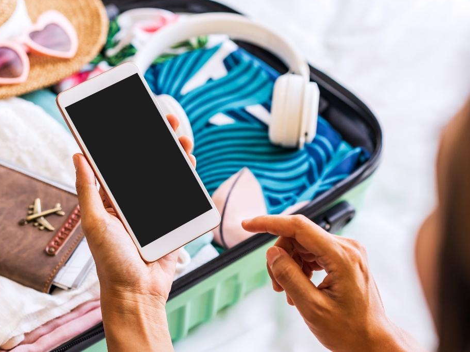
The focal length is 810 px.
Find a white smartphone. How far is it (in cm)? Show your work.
Position in the image: (138, 161)
Endpoints: (92, 79), (185, 242)
Size in pixels = sqrt((185 - 92)^2 + (242 - 79)^2) = 188 px
True size: about 14.5 cm
Depth = focal length * true size / size in pixels = 810 * 14.5 / 188 = 62.5 cm
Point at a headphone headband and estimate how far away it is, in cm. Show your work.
Position in the image: (226, 27)
Endpoints: (153, 35), (295, 46)
Size in pixels = sqrt((295 - 153)^2 + (46 - 35)^2) = 142 px
True size: about 14.1 cm
Depth = focal length * true size / size in pixels = 810 * 14.1 / 142 = 80.4 cm
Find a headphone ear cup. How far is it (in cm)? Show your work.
Position in the image: (287, 111)
Endpoints: (285, 147), (290, 74)
Size in pixels = sqrt((290 - 285)^2 + (147 - 74)^2) = 73 px
True size: about 6.9 cm
Depth = focal length * true size / size in pixels = 810 * 6.9 / 73 = 76.6 cm
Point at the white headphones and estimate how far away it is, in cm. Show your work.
Position in the image: (286, 85)
Endpoints: (179, 21), (317, 113)
Size in pixels = sqrt((317 - 179)^2 + (113 - 21)^2) = 166 px
True size: about 16.0 cm
Depth = focal length * true size / size in pixels = 810 * 16.0 / 166 = 78.1 cm
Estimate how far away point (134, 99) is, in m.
0.629
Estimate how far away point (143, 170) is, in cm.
62.6
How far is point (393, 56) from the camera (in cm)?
97.5
